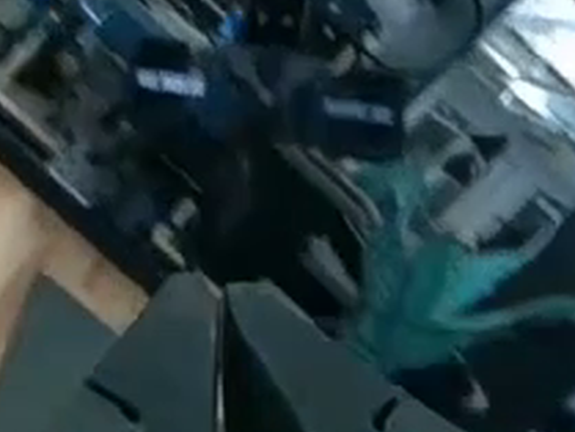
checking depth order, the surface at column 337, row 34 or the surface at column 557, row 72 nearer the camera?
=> the surface at column 337, row 34
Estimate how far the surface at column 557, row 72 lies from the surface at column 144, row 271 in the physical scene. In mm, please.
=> ~3364 millimeters
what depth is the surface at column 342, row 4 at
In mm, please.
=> ~599 millimeters
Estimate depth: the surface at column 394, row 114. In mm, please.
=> ~591 millimeters
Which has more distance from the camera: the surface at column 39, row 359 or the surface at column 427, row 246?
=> the surface at column 427, row 246
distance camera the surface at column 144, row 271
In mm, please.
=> ~601 millimeters
